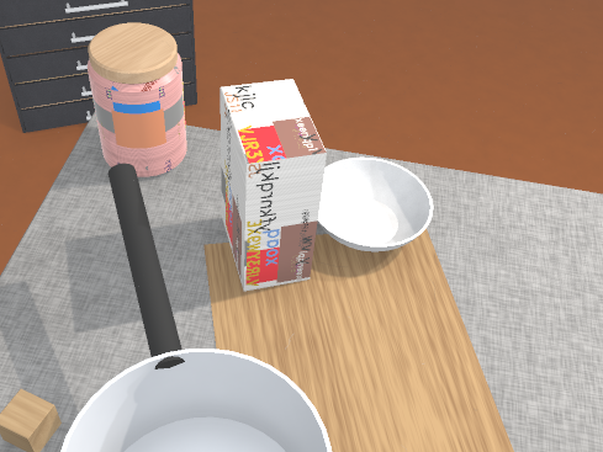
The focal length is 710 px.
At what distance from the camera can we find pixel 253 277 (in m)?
0.634

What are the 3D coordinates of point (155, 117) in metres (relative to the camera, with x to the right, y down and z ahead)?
(-0.138, -0.103, 0.679)

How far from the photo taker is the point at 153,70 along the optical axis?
0.646 m

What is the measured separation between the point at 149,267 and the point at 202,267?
0.143m

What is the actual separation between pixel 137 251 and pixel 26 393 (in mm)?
136

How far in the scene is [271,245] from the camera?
1.994 feet

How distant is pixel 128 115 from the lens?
670 mm

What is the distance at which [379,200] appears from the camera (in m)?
0.731

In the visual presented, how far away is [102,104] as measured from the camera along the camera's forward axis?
0.671 metres

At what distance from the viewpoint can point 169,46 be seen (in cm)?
66.9

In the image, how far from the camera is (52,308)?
61.9 cm

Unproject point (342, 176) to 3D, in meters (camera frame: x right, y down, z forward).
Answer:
(0.042, -0.050, 0.728)

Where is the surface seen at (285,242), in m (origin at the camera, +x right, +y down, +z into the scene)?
(-0.014, 0.014, 0.609)

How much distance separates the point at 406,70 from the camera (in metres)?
2.533
